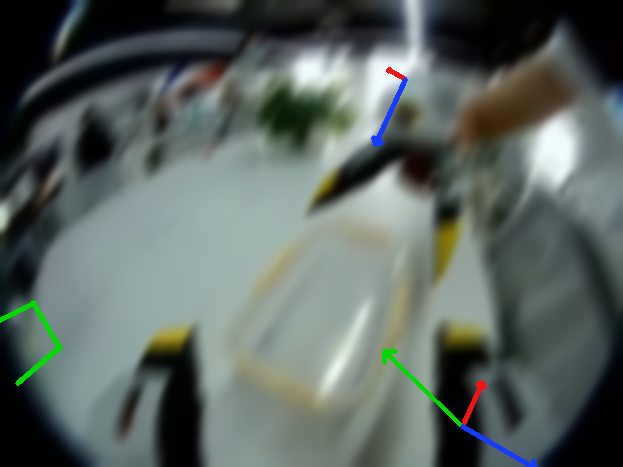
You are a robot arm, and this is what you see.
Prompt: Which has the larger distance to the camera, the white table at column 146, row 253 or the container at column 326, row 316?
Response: The white table

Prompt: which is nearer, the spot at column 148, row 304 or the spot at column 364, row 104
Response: The spot at column 148, row 304

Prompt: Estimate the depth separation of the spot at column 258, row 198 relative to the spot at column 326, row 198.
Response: About 19.3 centimeters

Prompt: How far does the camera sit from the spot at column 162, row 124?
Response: About 243.6 centimeters

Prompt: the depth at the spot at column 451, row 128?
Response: About 14.9 centimeters

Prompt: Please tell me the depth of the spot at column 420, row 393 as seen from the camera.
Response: About 13.4 centimeters

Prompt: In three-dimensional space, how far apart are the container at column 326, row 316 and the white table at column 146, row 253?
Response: About 33.4 centimeters

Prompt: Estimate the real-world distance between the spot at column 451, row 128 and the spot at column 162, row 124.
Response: About 400.0 centimeters

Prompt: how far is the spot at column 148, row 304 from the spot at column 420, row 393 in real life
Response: About 34.2 centimeters

